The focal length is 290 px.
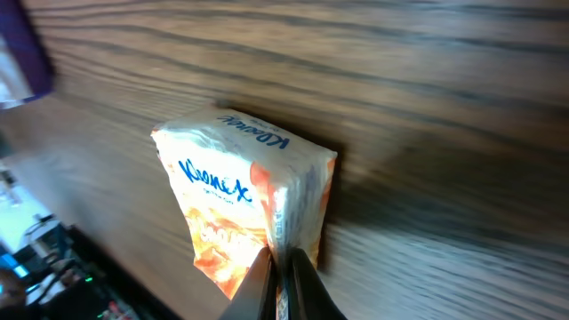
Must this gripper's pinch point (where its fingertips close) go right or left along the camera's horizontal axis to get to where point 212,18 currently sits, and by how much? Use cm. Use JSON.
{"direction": "left", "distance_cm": 2.1}

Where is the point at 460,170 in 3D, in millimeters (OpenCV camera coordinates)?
(41, 3, 66)

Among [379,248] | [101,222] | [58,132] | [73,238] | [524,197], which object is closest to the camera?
[524,197]

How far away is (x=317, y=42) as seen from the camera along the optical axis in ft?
0.23

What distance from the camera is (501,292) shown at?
75 mm

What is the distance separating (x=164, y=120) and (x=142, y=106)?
0.051 ft

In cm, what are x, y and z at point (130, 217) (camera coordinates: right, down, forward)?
(-13.5, 5.2, 25.4)

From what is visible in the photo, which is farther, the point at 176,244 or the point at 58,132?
the point at 58,132

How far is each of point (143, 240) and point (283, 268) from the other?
22.9 centimetres

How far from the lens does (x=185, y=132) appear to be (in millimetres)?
91

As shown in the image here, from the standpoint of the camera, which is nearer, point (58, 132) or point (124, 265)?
point (58, 132)

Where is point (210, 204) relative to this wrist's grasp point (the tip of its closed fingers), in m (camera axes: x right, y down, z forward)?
(-0.025, -0.019, 0.006)

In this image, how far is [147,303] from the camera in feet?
1.29

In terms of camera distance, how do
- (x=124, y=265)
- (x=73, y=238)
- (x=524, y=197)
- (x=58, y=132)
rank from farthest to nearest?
(x=73, y=238)
(x=124, y=265)
(x=58, y=132)
(x=524, y=197)

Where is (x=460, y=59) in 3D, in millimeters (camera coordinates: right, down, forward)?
(34, -19, 55)

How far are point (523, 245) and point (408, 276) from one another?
0.115 ft

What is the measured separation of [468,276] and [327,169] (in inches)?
1.90

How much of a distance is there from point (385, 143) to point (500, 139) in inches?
0.94

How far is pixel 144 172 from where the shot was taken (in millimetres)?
180

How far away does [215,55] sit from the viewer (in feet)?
0.31

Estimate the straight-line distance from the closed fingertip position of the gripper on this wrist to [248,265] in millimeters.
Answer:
17

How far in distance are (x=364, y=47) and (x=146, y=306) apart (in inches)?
17.58

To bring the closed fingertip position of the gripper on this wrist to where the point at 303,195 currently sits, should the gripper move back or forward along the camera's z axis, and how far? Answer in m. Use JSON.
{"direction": "back", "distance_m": 0.017}

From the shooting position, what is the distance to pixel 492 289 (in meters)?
0.08

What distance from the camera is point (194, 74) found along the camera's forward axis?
104 mm

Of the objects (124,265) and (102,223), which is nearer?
(102,223)

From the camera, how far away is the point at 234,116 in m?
0.10
